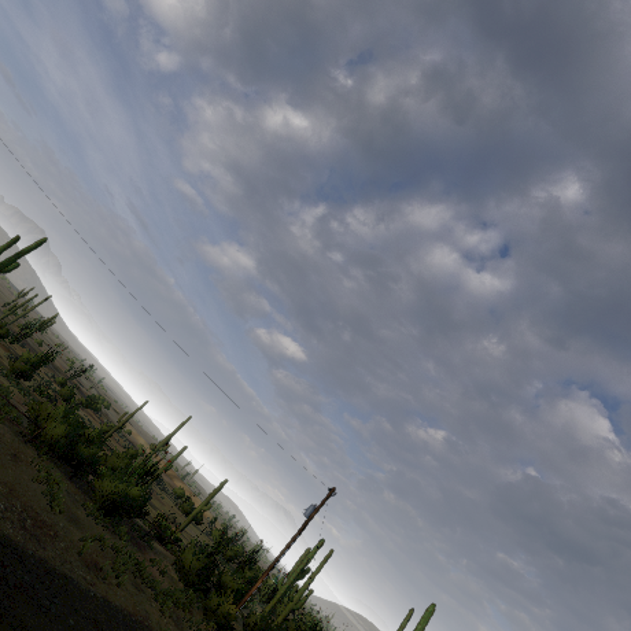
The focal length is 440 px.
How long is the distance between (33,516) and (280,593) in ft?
78.9

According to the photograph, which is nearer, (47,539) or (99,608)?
(99,608)

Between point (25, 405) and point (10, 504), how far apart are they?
64.1 feet

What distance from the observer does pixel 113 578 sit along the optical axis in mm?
15378

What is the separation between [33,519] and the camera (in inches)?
536

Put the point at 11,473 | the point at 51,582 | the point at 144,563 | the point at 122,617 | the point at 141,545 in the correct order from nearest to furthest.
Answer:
the point at 51,582
the point at 122,617
the point at 11,473
the point at 144,563
the point at 141,545

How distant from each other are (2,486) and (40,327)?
81296mm

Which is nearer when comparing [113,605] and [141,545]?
[113,605]

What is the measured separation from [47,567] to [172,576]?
453 inches

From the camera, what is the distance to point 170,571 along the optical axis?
867 inches

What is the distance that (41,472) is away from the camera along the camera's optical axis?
17394 millimetres

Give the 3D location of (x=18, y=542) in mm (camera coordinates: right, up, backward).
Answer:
(-7138, -5485, -11350)

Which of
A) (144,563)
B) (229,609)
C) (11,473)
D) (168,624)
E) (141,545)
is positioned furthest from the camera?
(141,545)

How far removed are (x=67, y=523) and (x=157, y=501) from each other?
38397 mm

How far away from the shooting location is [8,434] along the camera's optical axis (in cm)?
1770

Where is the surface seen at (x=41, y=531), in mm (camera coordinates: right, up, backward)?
(-7818, -6208, -13440)

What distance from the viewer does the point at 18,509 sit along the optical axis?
1319cm

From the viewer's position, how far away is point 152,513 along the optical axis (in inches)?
1544

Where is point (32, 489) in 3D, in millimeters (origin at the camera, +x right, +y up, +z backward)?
(-9249, -5691, -15347)

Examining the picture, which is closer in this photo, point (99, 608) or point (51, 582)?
point (51, 582)

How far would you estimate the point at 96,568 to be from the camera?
1474cm

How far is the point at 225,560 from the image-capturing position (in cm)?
6010

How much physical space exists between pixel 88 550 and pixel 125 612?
2716 millimetres
